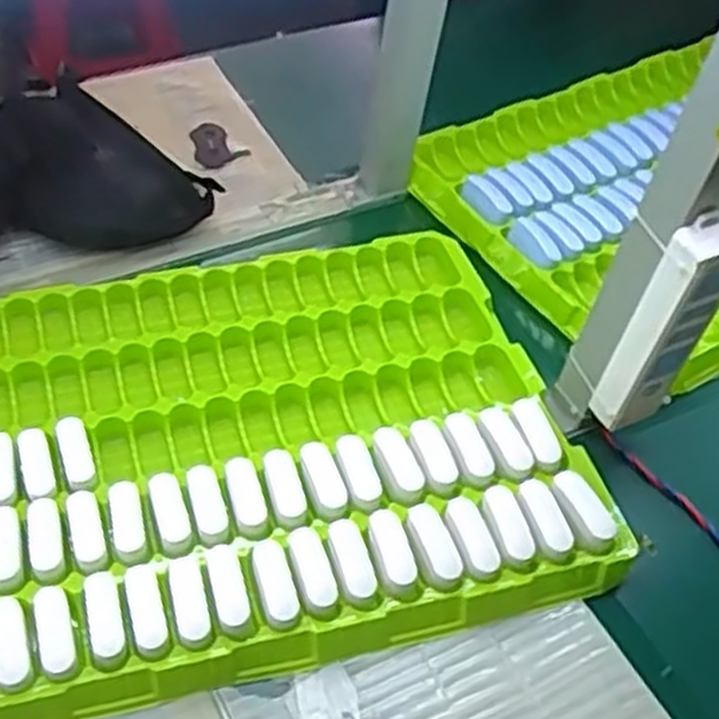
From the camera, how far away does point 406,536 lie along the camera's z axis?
0.703m

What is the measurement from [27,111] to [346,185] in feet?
1.156

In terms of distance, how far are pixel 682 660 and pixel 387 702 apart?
248mm

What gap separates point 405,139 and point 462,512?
446 millimetres

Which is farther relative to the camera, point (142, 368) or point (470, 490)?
point (142, 368)

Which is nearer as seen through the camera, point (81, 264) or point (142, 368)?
point (142, 368)

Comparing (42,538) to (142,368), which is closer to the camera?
(42,538)

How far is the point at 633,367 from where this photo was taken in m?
0.731

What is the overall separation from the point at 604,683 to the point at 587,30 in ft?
4.020

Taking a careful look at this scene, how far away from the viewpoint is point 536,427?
0.773 metres

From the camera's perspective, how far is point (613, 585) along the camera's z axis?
0.723 meters

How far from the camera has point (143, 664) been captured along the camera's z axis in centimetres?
61.1

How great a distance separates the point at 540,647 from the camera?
68.4 cm

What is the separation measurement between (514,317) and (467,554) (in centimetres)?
39.4

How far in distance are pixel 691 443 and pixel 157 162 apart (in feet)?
3.529

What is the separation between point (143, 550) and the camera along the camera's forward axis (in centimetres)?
67.2

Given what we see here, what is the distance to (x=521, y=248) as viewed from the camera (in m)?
0.963

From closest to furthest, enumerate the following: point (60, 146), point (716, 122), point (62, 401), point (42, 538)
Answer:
point (716, 122) < point (42, 538) < point (62, 401) < point (60, 146)

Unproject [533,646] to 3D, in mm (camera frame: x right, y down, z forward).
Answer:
(126, 209, 684)

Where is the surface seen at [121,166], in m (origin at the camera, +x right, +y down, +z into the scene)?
(-0.236, -0.191, 0.894)

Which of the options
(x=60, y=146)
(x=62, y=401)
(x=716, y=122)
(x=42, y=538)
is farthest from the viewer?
(x=60, y=146)

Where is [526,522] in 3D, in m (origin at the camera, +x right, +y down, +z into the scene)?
(0.127, 0.126, 0.720)

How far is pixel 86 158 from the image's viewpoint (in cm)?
88.7
